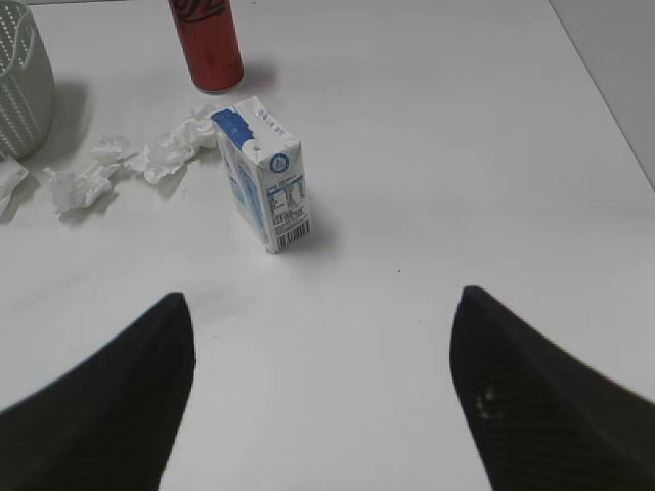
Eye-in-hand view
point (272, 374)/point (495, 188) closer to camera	point (272, 374)
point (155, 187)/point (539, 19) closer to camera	point (155, 187)
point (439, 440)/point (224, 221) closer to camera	point (439, 440)
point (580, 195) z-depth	429 mm
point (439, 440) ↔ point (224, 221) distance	238 mm
